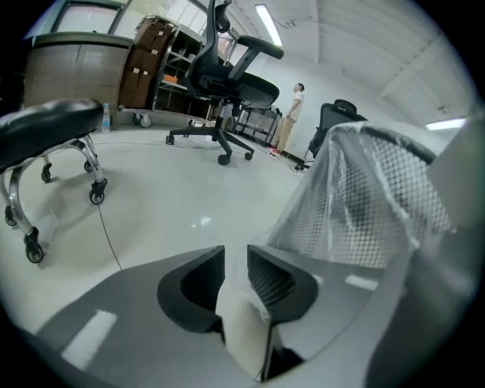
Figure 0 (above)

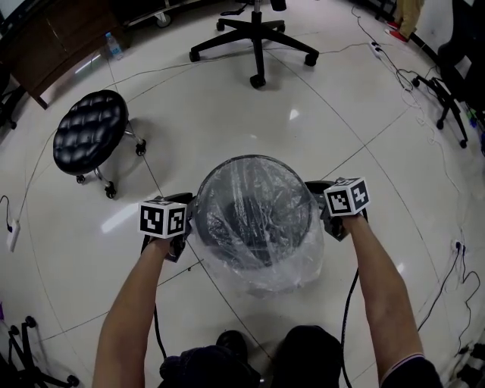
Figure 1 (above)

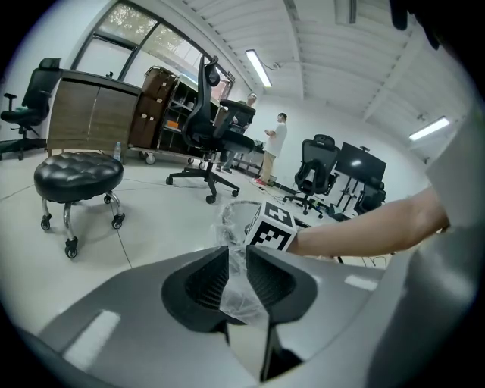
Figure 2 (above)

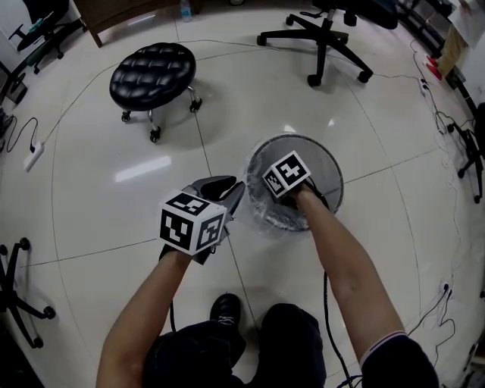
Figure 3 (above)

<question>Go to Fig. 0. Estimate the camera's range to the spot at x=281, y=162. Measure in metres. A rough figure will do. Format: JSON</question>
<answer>{"result_m": 1.5}</answer>
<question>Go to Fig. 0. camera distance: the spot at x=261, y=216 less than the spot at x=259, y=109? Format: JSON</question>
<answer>{"result": true}</answer>
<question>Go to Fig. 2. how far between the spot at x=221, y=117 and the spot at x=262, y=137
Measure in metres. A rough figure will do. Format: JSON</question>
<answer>{"result_m": 1.8}</answer>
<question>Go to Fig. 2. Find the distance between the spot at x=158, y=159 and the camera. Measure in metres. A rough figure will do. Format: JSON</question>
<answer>{"result_m": 1.4}</answer>
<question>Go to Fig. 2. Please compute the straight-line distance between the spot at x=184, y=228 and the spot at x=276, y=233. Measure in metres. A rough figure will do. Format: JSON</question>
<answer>{"result_m": 0.5}</answer>
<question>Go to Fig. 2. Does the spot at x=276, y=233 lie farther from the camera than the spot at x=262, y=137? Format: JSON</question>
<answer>{"result": false}</answer>
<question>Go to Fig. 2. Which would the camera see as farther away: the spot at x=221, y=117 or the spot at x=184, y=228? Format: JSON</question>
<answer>{"result": "spot at x=221, y=117"}</answer>
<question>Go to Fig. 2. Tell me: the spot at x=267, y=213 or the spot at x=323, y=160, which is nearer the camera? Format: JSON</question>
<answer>{"result": "spot at x=267, y=213"}</answer>
